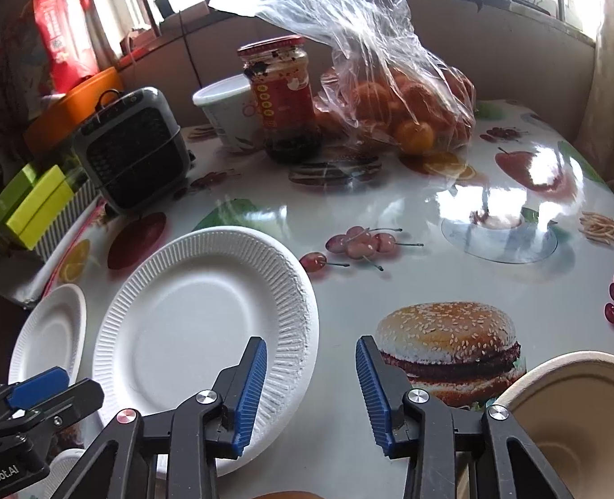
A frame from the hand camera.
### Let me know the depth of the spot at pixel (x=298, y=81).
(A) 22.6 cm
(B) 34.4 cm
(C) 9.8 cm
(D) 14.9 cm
A

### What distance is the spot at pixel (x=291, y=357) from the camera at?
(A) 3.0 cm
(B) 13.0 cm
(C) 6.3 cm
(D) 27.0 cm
B

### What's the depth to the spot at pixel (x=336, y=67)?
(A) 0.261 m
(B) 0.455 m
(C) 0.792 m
A

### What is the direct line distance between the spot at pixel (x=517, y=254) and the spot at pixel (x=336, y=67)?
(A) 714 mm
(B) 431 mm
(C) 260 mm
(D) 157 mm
C

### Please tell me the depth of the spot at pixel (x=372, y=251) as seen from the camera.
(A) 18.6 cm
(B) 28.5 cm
A

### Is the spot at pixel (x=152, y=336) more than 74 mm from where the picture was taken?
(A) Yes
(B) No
A

